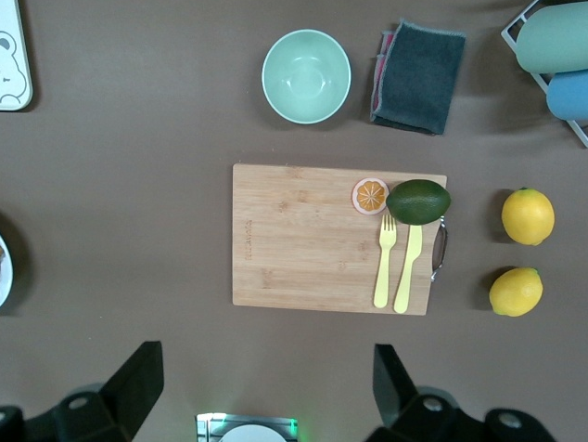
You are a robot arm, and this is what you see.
How distant is the spot at x=91, y=307 from the cutting board at x=322, y=238? [millimetres]

430 mm.

how far away is the cutting board at x=322, y=238 from the camera in this shot
[millimetres]

574 mm.

hey which is further back, the spot at x=568, y=97 or the spot at x=37, y=57

The spot at x=37, y=57.

